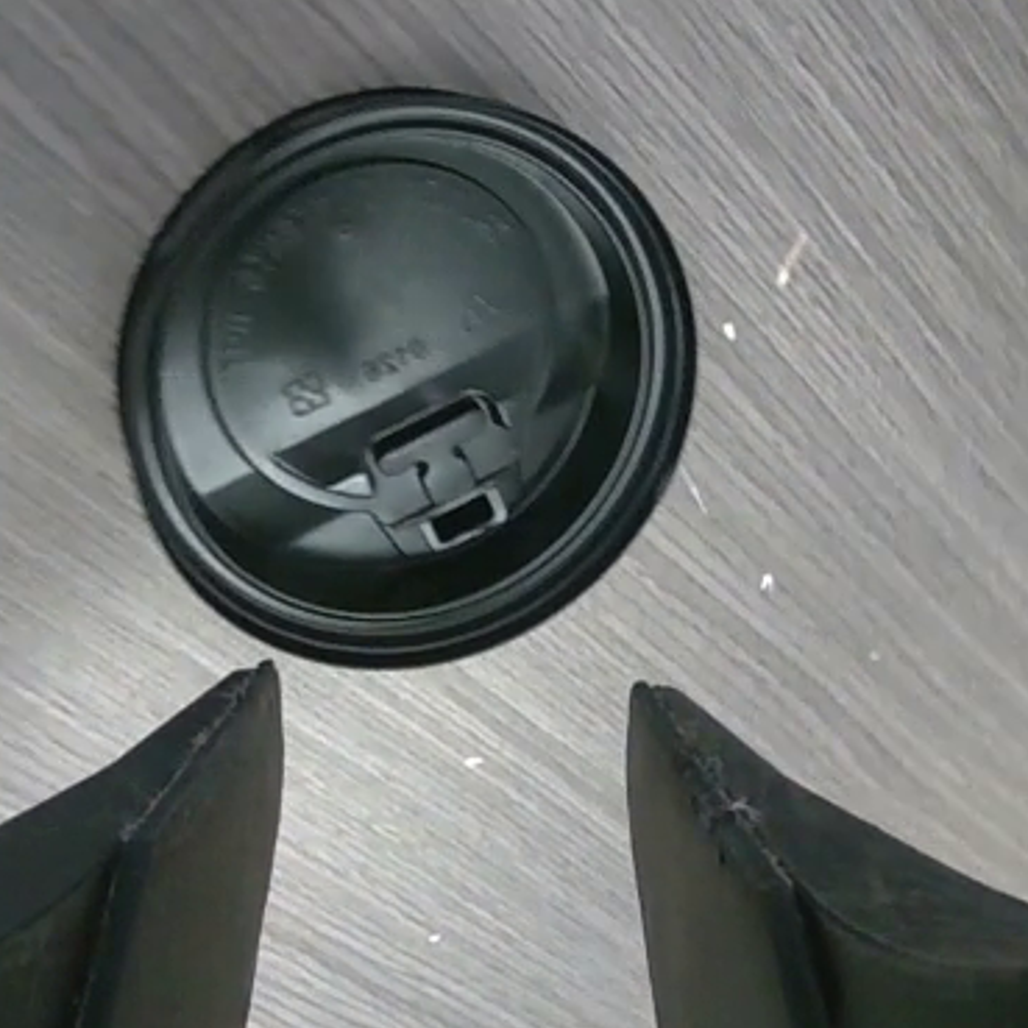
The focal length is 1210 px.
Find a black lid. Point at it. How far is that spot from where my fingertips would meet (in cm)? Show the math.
Where the fingertips would meet: at (450, 705), depth ≈ 14.9 cm
Black lid: at (408, 332), depth ≈ 20.1 cm
Ahead = object depth - fingertip depth = 20.1 - 14.9 = 5.2 cm
Right of the fingertips ≈ -0.8 cm
Down from the fingertips ≈ -5.6 cm
Distance = √(ahead² + right² + down²) = √(5.2² + (-0.8)² + (-5.6)²) = 7.7 cm
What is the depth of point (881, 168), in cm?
22.8
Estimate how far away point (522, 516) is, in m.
0.21
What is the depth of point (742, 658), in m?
0.26
